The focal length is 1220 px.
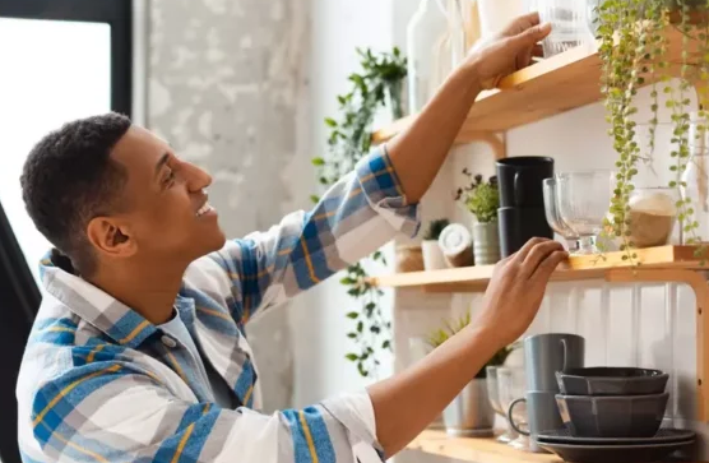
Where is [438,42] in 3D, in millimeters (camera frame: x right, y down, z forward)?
(152, -344, 2225)

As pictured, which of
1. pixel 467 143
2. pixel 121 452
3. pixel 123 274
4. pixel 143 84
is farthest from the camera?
pixel 143 84

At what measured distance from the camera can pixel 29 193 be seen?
175 centimetres

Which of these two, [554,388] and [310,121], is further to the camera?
[310,121]

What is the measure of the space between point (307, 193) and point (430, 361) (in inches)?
72.1

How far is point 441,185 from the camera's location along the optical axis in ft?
8.23

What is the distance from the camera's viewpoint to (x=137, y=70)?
11.0ft

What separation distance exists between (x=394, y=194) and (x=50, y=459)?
0.68 m

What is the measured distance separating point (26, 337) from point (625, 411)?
1.57m

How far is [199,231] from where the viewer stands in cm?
177

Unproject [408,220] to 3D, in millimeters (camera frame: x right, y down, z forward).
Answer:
(87, -18, 1947)

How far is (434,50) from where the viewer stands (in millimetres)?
2233

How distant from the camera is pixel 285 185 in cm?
333

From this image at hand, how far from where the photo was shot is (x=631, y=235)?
153cm

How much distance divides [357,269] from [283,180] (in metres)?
0.77

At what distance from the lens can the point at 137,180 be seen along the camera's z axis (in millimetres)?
1741

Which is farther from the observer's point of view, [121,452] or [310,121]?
[310,121]

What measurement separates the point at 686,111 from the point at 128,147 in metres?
0.78

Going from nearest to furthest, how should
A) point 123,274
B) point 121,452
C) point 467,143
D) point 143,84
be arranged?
point 121,452
point 123,274
point 467,143
point 143,84

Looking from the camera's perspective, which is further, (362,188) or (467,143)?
(467,143)

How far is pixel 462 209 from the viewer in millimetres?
2458

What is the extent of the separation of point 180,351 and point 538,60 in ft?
2.21

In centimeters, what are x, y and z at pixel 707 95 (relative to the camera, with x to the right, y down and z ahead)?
(47, -18, 161)
